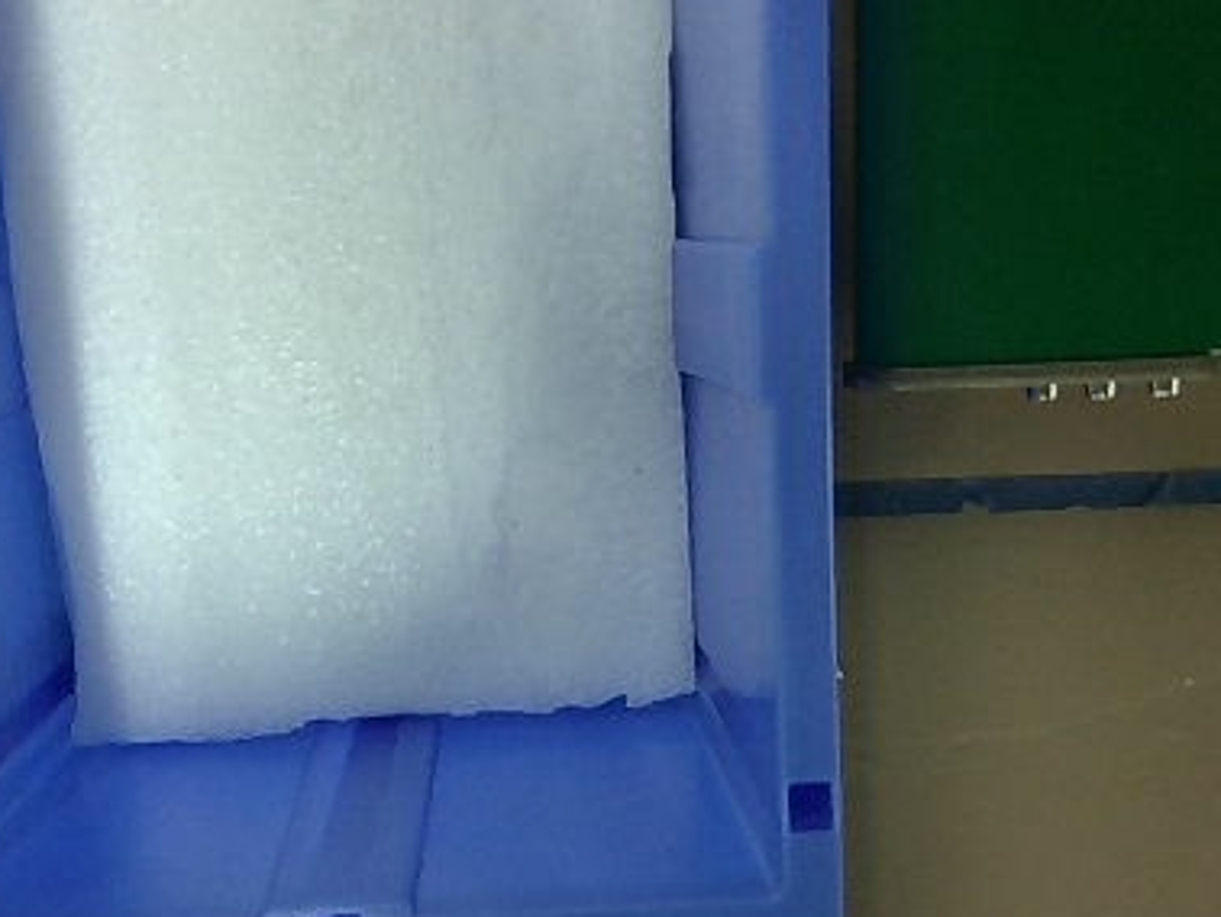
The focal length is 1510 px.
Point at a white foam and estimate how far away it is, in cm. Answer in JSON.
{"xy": [331, 24], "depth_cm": 37.1}
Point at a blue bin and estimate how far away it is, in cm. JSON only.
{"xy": [1, 857], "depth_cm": 34.8}
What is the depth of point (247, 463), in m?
0.394
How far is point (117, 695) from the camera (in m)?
0.404
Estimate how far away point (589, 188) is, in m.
0.379
